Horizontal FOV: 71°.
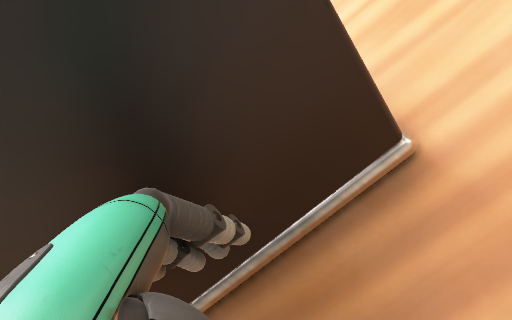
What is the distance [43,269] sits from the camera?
8.8 centimetres

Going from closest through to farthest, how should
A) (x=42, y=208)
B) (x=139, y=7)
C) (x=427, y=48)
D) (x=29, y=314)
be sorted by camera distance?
(x=29, y=314) < (x=139, y=7) < (x=42, y=208) < (x=427, y=48)

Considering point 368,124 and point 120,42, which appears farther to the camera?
point 368,124

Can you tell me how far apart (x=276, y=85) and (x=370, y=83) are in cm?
6.6

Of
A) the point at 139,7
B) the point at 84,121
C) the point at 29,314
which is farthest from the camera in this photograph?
the point at 84,121

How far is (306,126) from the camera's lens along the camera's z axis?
0.23 m

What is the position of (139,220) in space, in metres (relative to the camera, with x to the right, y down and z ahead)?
(-0.037, 0.019, 0.114)

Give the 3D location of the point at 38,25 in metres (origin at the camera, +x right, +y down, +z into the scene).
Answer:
(-0.089, -0.055, 0.146)

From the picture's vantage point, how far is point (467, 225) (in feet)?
0.79

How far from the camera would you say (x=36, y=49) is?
0.497 ft

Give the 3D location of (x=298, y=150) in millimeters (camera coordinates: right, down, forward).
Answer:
(29, -6, 243)

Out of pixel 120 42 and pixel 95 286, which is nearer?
pixel 95 286

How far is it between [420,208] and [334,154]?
0.08 m

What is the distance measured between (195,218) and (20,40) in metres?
0.10

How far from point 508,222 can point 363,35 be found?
24.6cm

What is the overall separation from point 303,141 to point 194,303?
0.612 ft

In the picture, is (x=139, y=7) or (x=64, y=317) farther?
(x=139, y=7)

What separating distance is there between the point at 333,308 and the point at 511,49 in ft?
0.82

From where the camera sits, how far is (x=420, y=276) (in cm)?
24.3

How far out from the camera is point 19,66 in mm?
153

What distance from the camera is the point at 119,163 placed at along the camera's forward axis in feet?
0.66

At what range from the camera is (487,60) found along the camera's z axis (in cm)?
29.3

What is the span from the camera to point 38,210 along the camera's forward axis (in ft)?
0.66
